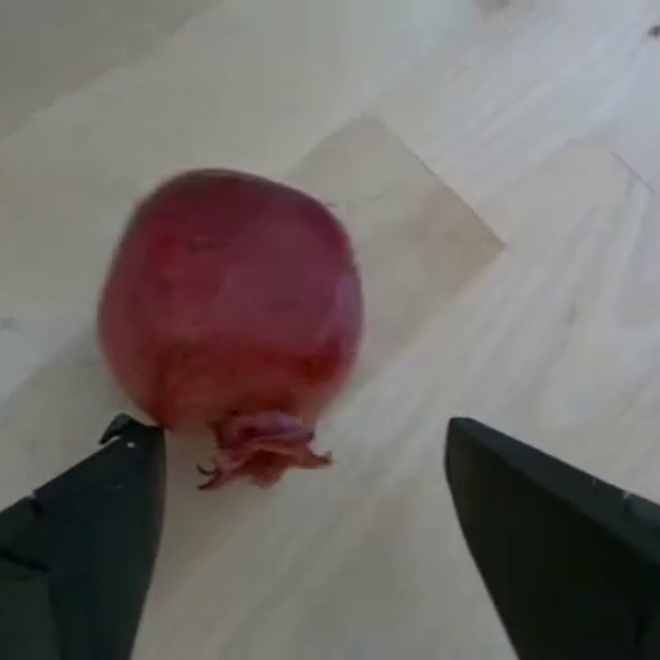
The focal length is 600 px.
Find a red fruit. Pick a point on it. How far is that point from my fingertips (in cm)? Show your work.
Where the fingertips would meet: at (303, 439), depth ≈ 11.0 cm
Red fruit: at (230, 297), depth ≈ 9.5 cm
Forward = object depth - fingertip depth = 9.5 - 11.0 = -1.5 cm
Right of the fingertips ≈ -1.3 cm
Down from the fingertips ≈ -2.5 cm
Straight-line distance = √(forward² + right² + down²) = √((-1.5)² + (-1.3)² + (-2.5)²) = 3.2 cm
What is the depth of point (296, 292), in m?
0.10
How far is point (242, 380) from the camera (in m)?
0.10
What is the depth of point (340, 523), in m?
0.12
